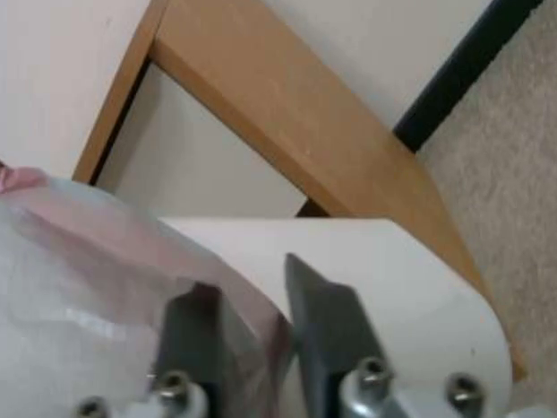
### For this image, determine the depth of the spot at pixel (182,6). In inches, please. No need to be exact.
It's 16 inches away.

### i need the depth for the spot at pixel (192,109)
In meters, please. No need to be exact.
It's about 0.34 meters away.

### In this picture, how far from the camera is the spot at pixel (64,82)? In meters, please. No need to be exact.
That's 0.66 meters.

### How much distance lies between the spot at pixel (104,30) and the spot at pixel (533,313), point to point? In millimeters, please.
About 622 millimeters, straight-line.

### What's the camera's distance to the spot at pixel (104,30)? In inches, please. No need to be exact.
Roughly 25 inches.

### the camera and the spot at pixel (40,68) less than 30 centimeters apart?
No.

